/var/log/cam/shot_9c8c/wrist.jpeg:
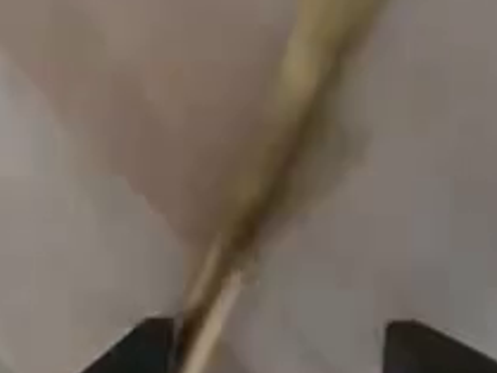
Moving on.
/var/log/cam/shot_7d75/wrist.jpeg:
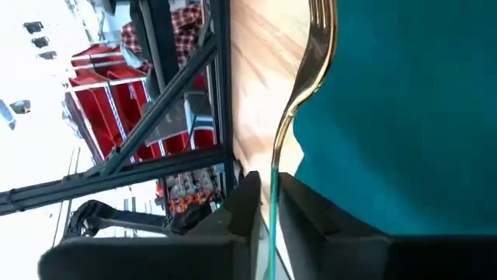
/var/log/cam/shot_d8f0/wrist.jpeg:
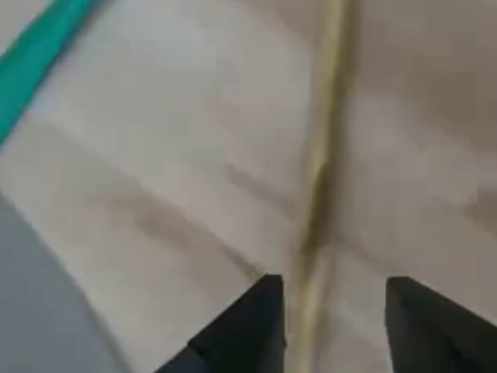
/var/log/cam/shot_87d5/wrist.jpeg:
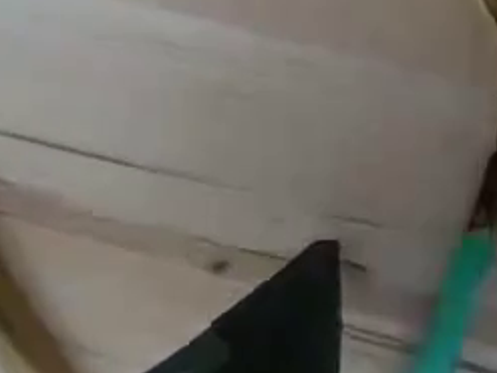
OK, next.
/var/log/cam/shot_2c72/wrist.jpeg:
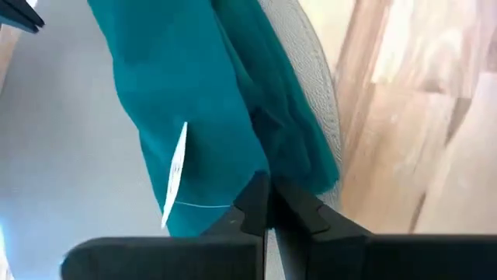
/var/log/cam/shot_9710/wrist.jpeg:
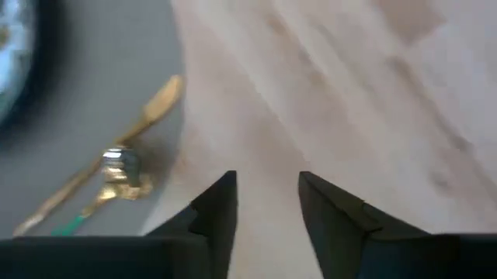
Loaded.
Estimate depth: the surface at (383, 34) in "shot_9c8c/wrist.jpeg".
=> 9.9 cm
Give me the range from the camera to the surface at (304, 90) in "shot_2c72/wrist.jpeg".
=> 14.1 cm
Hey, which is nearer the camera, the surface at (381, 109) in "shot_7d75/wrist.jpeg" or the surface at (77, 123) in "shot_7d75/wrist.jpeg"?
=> the surface at (381, 109) in "shot_7d75/wrist.jpeg"
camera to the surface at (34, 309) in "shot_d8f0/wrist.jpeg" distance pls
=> 17.6 cm
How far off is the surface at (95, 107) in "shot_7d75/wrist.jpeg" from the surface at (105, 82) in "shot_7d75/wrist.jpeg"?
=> 24.4 cm
